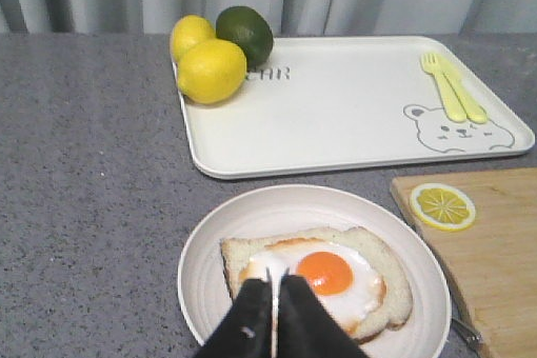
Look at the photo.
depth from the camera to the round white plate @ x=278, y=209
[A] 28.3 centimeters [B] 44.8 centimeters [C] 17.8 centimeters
B
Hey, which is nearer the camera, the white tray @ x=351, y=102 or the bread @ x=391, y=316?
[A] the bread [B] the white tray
A
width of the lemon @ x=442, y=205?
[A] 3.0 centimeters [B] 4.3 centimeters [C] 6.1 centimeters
C
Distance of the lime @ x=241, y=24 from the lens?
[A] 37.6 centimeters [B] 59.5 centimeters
B
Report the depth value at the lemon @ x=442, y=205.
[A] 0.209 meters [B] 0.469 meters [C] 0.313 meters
B
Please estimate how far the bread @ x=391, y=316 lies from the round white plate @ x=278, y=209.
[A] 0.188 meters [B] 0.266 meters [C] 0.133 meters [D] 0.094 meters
C
